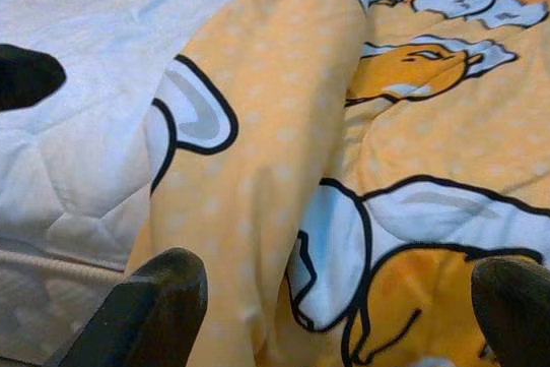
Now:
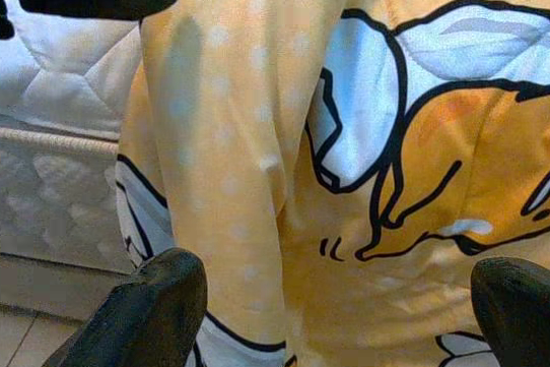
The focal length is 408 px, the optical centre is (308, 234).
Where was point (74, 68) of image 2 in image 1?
[93, 213]
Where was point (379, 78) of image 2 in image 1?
[348, 237]
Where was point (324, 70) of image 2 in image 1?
[300, 232]
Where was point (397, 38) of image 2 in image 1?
[364, 203]
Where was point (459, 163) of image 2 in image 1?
[419, 311]
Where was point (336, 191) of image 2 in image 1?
[311, 331]
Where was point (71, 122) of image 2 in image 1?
[84, 253]
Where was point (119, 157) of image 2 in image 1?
hidden
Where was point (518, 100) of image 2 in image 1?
[466, 260]
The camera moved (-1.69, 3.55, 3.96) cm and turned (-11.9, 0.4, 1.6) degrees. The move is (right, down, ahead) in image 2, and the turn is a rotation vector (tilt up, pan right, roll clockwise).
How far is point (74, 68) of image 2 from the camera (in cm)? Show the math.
In image 1: (93, 213)
Lens distortion: small
Without the rotation = (93, 213) rotated by (11.9, -0.4, -1.6) degrees = (81, 132)
Disparity in y = 132 - 68 = 64 px
Pixels from centre = 132 - 234 = -102 px
Depth = (focal length × move down - pixels from centre × move ahead) / disparity = (408 × 3.55 - (-102) × 3.96) / 64 = (1448.4 - (-403.92)) / 64 = 1852.32 / 64 = 28.9 cm
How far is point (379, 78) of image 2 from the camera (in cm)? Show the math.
In image 1: (348, 237)
Lens distortion: small
Without the rotation = (348, 237) rotated by (11.9, -0.4, -1.6) degrees = (345, 150)
Disparity in y = 150 - 78 = 72 px
Pixels from centre = 150 - 234 = -84 px
Depth = (focal length × move down - pixels from centre × move ahead) / disparity = (408 × 3.55 - (-84) × 3.96) / 72 = (1448.4 - (-332.64)) / 72 = 1781.04 / 72 = 24.7 cm
